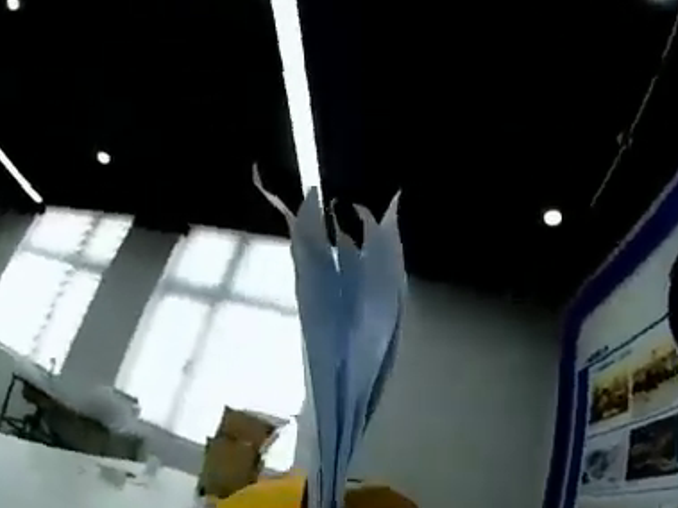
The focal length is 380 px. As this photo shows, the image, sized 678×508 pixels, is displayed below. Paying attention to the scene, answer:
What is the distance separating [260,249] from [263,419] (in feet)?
5.91

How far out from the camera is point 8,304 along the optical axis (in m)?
2.94

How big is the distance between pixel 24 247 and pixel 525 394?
5.40 meters

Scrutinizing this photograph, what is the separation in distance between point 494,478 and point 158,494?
82.78 inches

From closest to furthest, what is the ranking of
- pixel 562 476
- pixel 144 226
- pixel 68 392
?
1. pixel 562 476
2. pixel 68 392
3. pixel 144 226

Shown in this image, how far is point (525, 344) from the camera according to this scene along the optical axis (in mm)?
2572

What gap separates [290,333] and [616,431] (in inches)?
89.83

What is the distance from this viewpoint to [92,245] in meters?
3.32

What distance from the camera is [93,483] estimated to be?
2.511 feet

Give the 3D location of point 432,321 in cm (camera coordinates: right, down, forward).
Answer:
(69.7, 48.5, 271.2)

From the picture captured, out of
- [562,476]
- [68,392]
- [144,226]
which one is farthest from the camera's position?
[144,226]

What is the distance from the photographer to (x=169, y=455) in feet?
7.21

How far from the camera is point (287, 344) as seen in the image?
268.8cm

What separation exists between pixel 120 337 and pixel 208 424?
1113mm

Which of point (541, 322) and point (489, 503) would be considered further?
point (541, 322)

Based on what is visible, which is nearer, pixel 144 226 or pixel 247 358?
pixel 247 358

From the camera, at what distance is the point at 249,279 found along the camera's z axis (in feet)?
9.85

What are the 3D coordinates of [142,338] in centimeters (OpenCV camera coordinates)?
(-161.1, 66.6, 272.7)

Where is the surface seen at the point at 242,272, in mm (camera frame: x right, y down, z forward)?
(-797, 148, 3047)

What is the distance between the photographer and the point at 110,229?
11.207 feet

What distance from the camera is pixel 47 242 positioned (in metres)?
3.40

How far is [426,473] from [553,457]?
92.8 centimetres

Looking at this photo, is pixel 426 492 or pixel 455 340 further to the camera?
pixel 455 340
